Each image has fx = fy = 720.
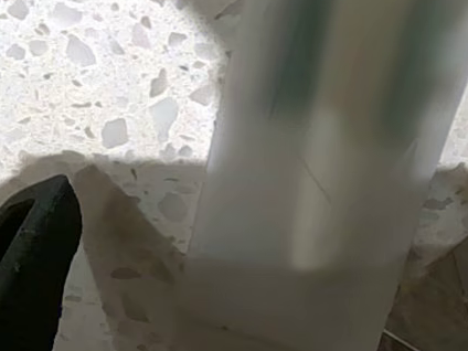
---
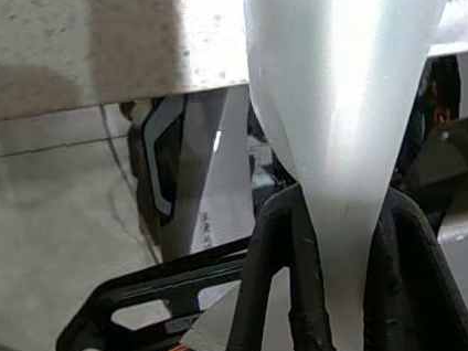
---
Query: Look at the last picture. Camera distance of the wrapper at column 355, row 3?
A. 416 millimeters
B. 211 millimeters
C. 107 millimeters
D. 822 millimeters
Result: C
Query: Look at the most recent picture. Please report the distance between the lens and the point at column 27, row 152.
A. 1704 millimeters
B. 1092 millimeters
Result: B
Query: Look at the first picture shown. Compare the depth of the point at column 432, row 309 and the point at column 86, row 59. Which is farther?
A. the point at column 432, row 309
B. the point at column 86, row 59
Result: A
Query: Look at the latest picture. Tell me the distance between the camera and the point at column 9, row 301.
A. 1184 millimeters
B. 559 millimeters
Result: A
